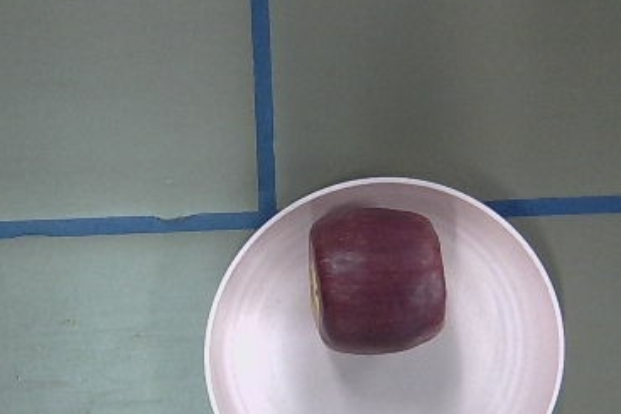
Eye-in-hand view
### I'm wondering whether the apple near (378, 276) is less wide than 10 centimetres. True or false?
true

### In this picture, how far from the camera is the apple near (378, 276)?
38.1 centimetres

